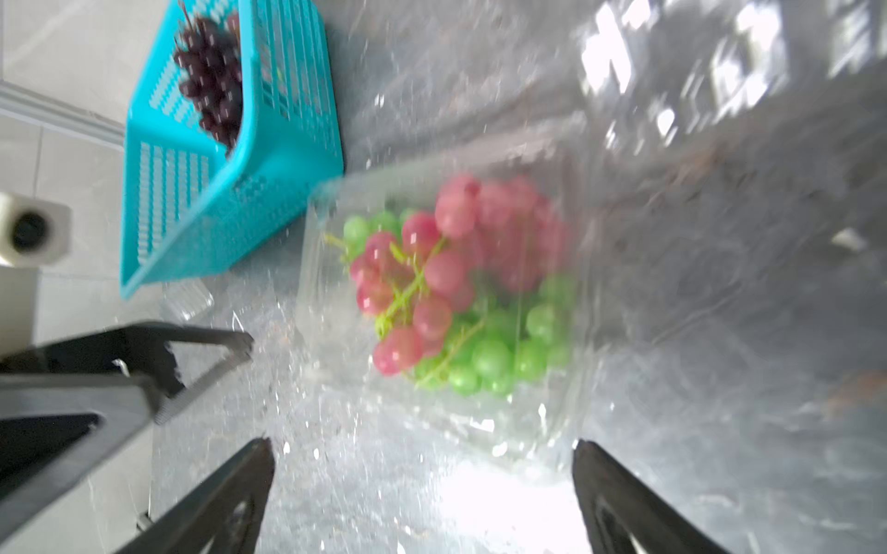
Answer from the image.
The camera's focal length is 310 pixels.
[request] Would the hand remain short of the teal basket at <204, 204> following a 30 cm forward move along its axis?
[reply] no
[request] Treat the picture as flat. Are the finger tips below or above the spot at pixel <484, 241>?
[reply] below
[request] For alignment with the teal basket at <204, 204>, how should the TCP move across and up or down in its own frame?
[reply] left: 16.5 cm, up: 3.1 cm
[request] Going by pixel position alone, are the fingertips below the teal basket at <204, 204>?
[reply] yes
